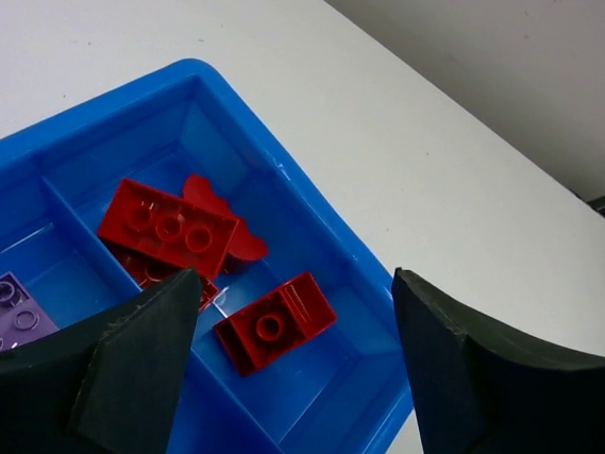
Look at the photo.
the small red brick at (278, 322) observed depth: 21.9 cm.
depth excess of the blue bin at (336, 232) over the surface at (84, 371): 13.1 cm.
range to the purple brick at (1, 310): 19.0 cm.
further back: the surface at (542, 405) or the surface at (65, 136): The surface at (65, 136).
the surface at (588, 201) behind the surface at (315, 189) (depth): 29.8 cm.
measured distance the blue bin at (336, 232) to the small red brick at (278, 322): 5.7 cm.
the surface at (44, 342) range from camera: 8.5 cm.
